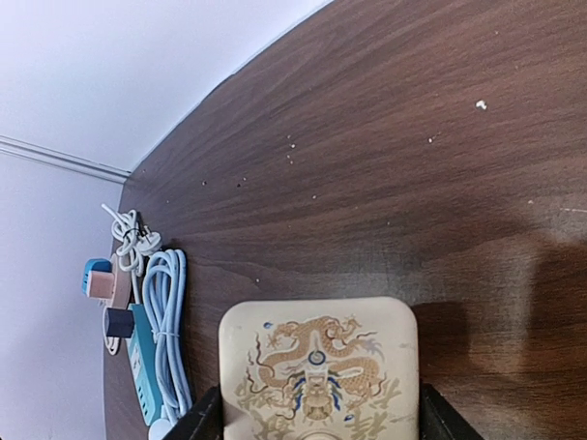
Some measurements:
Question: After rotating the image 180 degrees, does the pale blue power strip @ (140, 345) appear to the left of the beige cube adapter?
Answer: No

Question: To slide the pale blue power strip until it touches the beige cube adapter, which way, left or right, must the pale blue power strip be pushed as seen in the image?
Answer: Right

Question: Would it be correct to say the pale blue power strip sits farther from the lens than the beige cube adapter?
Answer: Yes

